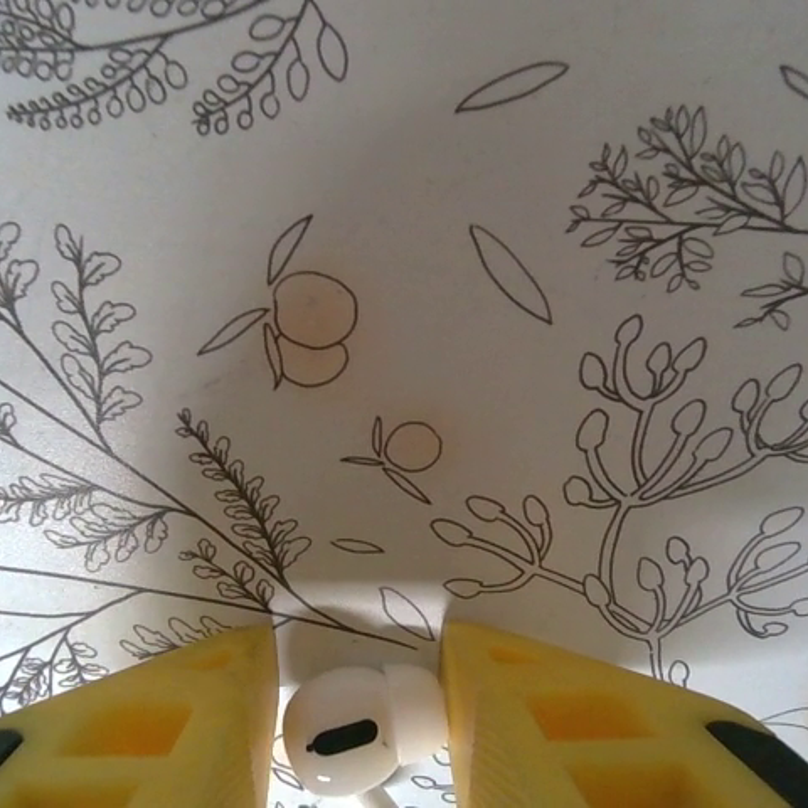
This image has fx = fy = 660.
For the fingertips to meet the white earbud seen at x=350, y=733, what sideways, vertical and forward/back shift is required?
left 0.1 cm / down 0.4 cm / back 1.0 cm
